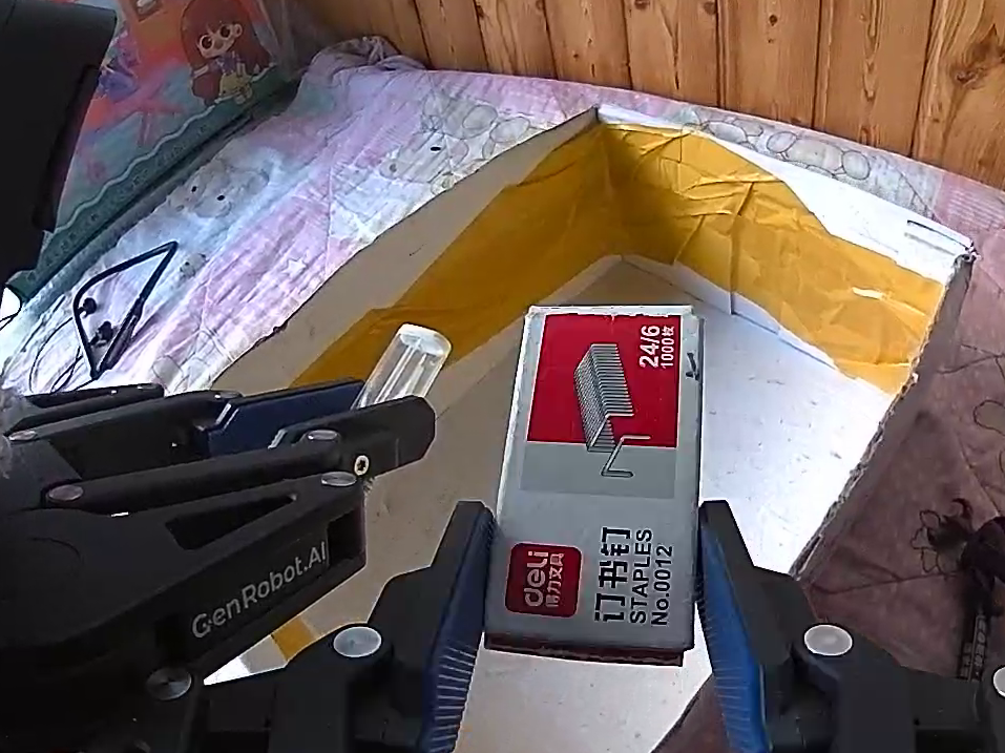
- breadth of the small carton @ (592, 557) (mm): 37
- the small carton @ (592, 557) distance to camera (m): 0.109
